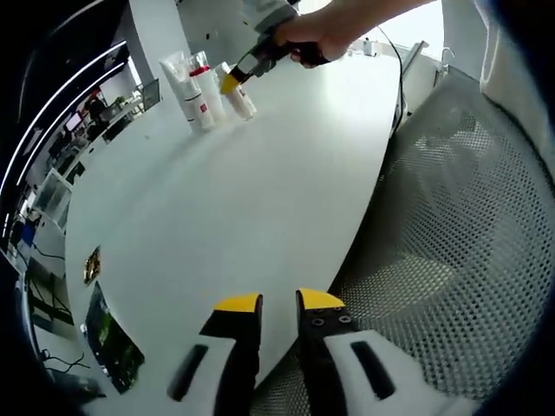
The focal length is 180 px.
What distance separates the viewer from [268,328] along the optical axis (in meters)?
0.124

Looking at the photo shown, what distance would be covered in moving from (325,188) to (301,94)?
0.304 m

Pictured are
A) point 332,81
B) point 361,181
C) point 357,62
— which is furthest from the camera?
point 357,62

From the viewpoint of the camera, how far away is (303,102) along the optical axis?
339 mm

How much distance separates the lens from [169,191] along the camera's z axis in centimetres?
23.9

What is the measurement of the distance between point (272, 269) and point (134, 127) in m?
0.862

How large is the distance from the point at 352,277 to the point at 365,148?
177mm

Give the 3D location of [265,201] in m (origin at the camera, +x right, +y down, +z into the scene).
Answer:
(-0.016, -0.007, 0.199)

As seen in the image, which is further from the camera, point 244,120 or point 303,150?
point 244,120

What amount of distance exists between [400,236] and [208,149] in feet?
0.987

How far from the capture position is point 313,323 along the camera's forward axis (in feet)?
0.232

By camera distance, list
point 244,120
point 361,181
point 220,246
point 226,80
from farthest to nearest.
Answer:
point 244,120 → point 226,80 → point 361,181 → point 220,246

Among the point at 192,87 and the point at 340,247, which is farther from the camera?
the point at 192,87

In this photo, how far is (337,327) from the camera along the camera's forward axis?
0.067 meters

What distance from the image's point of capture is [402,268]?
11.9cm

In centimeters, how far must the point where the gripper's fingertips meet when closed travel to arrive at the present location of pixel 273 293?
2.8

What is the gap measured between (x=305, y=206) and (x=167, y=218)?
17.7cm

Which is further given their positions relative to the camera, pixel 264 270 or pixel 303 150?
pixel 303 150

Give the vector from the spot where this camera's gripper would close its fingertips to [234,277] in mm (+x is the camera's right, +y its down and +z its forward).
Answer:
(-39, 13, 30)

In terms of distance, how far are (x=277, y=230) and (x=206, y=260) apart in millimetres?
78

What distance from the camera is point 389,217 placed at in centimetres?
16.5

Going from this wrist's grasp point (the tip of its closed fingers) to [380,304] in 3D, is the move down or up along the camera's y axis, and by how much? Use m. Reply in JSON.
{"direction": "down", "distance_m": 0.024}

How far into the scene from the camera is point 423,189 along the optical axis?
14.4cm

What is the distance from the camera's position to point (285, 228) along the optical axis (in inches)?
6.96

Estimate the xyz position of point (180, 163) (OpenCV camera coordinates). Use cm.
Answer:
(-17.3, -7.8, 27.8)

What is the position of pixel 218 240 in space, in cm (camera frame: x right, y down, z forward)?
(-6.4, 3.3, 18.0)

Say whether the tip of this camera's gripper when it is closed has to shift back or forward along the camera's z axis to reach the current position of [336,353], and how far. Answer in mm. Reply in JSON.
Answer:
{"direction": "back", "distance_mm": 74}
